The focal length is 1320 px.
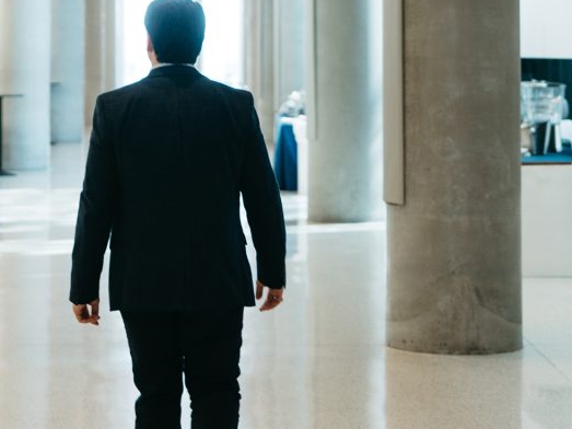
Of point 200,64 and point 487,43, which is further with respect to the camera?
point 200,64

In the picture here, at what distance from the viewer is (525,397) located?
562cm

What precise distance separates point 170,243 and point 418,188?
3.36 m

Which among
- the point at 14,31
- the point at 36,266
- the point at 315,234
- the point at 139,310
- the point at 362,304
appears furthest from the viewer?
the point at 14,31

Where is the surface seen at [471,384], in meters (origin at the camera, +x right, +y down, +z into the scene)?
(0.83, 0.76, 5.90)

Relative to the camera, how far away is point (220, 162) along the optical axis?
139 inches

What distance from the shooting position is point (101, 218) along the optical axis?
350cm

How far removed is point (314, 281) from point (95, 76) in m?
28.1

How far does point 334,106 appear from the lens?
12924mm

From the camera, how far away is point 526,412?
17.6 ft

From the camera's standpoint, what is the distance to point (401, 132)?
671cm

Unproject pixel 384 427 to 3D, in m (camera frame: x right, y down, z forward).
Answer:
(0.38, 0.82, 5.11)

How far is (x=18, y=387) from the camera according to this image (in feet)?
19.0

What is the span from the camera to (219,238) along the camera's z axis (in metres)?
3.50

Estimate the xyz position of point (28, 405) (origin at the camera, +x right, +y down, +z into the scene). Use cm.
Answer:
(-106, 79, 546)

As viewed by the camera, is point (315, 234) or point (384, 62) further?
point (315, 234)

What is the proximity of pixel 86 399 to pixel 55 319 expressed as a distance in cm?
216

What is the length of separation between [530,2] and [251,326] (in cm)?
540

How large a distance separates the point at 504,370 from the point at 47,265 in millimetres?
4772

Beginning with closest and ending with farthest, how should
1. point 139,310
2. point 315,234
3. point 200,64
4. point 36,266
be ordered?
point 139,310, point 36,266, point 315,234, point 200,64

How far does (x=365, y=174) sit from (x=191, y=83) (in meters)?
9.62

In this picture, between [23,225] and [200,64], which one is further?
[200,64]

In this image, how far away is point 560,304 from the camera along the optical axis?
27.0ft
